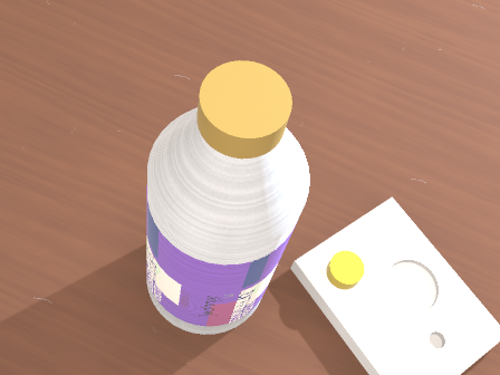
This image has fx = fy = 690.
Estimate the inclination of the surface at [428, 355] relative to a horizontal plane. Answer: approx. 0°
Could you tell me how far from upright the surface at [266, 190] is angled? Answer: approx. 29°
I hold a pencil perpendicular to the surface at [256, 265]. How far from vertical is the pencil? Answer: approx. 90°
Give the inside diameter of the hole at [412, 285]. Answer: approx. 0.03 meters
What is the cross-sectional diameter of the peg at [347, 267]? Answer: approx. 0.02 meters
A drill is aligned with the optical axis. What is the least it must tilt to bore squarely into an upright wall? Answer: approx. 62°
